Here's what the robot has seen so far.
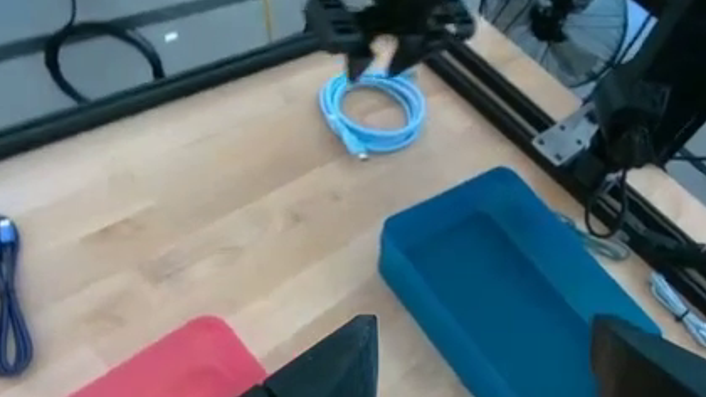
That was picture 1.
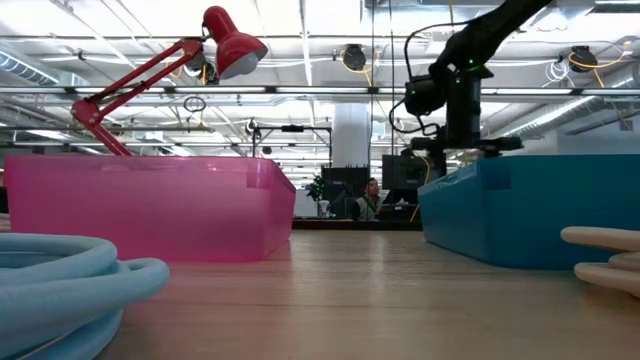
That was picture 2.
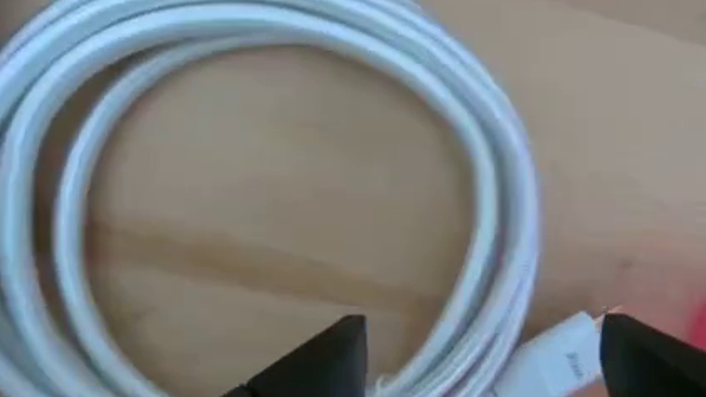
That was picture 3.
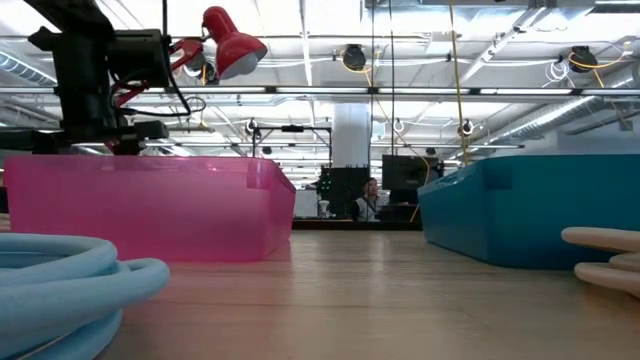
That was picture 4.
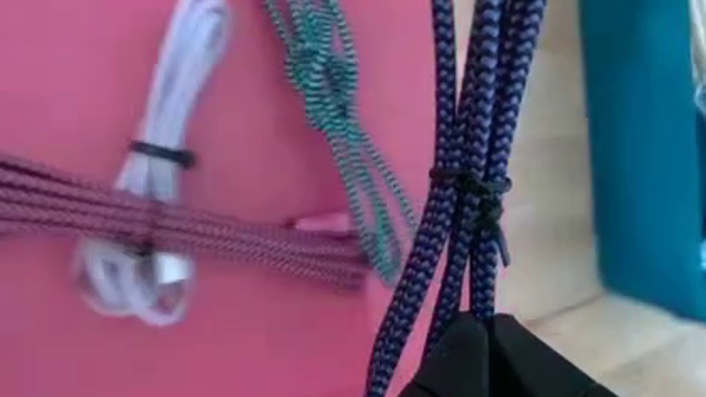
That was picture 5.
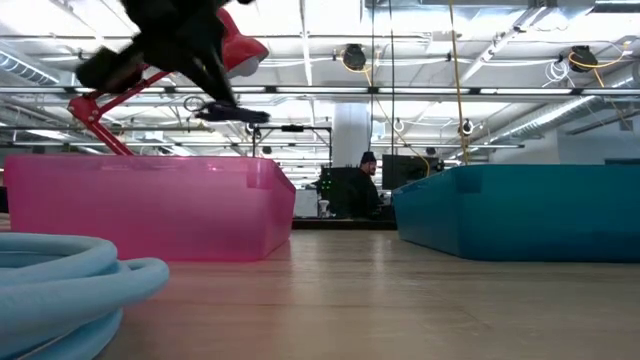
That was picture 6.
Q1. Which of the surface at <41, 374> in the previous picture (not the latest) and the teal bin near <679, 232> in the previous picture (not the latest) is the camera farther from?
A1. teal bin near <679, 232> in the previous picture (not the latest)

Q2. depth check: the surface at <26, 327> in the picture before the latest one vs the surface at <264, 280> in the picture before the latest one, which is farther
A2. surface at <264, 280> in the picture before the latest one

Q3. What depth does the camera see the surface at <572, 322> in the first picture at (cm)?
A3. 56.1

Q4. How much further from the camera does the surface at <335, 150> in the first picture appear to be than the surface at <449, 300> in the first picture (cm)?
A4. 9.6

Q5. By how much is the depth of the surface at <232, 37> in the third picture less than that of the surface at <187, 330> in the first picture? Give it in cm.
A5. 27.3

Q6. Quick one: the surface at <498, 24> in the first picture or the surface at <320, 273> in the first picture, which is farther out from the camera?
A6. surface at <498, 24> in the first picture

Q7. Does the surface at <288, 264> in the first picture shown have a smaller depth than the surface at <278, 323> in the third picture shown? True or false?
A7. false

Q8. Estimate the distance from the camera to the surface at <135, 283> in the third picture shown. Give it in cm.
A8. 15.7

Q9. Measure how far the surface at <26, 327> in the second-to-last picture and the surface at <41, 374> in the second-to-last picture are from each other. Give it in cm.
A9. 1.6

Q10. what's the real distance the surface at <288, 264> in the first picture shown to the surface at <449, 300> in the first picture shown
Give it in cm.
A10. 16.7

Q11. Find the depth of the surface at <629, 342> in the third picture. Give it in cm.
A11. 8.6

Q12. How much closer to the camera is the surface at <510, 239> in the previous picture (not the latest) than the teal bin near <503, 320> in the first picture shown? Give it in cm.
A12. 28.0

